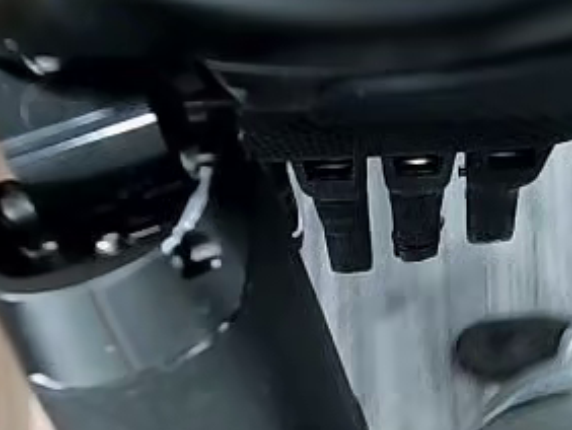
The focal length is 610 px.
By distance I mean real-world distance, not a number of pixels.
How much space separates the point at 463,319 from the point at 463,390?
0.07 m

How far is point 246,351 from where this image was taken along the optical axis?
64 millimetres

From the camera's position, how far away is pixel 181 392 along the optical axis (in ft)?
0.20

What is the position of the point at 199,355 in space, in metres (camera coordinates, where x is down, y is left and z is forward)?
(0.014, 0.009, 0.061)

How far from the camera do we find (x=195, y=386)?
0.06 meters

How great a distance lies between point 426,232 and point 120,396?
0.09 metres

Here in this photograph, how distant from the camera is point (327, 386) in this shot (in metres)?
0.07

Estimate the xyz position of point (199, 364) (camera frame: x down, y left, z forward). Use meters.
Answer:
(0.015, 0.009, 0.061)

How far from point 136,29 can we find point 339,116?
0.02m

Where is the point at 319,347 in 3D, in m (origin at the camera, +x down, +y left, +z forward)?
(0.017, -0.004, 0.076)

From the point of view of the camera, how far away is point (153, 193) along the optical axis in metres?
0.07

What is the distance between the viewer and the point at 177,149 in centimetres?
6.4

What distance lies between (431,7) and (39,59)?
0.03 m

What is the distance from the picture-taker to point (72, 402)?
2.42 inches

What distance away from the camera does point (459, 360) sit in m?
0.56

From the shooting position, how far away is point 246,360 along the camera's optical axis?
6.4cm

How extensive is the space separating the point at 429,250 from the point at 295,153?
0.253 feet

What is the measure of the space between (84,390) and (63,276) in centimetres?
1.1
